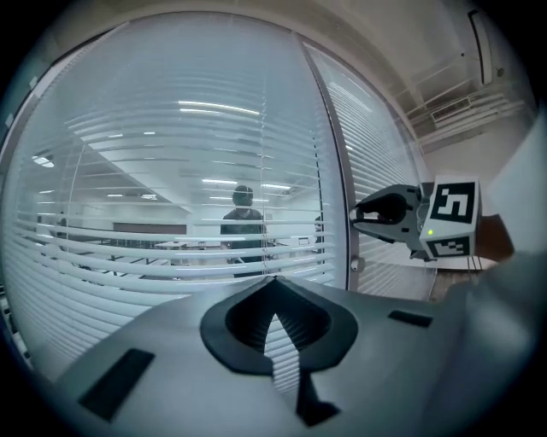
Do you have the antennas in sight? Nope
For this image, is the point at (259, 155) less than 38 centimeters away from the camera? Yep
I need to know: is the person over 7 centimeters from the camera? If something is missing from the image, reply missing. Yep
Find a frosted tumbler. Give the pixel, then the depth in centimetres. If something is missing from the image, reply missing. missing
